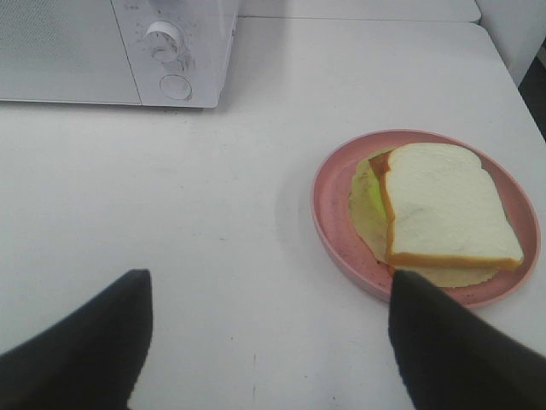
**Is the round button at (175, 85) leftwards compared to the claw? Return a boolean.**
true

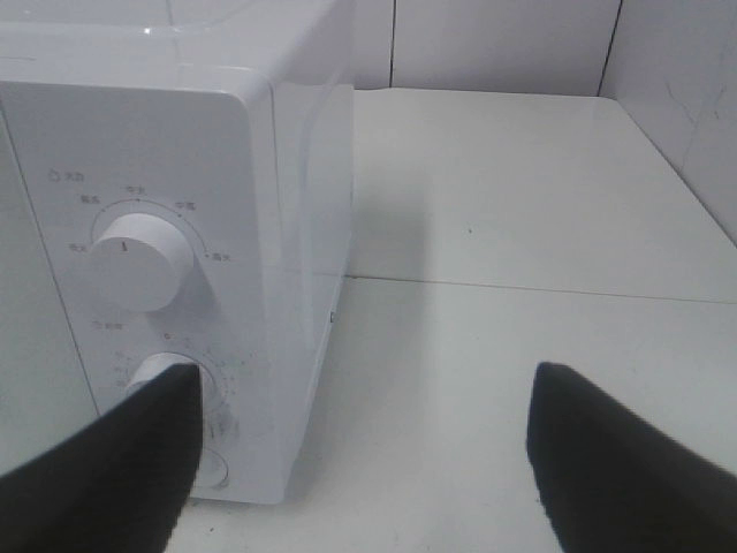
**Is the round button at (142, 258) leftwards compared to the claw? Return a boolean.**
true

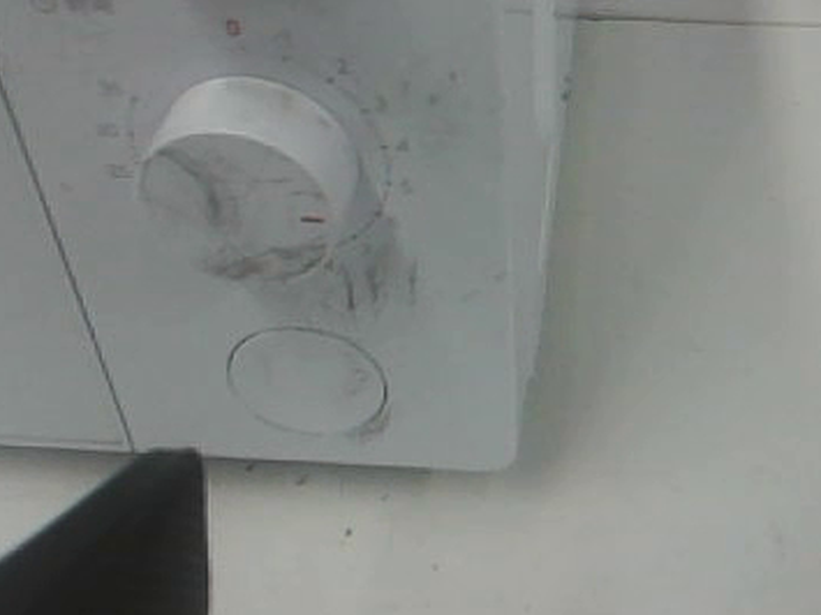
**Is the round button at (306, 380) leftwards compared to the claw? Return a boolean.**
true

